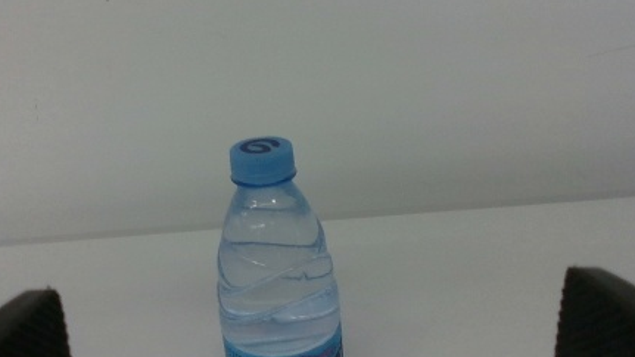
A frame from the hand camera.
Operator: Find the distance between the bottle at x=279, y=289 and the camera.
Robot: 0.320m
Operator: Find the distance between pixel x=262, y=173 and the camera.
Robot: 0.306m
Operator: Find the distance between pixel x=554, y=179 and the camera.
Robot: 0.660m
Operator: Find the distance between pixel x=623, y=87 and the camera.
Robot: 0.628m
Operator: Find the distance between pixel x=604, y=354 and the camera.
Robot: 0.106m
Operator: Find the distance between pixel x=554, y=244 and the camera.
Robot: 0.546m
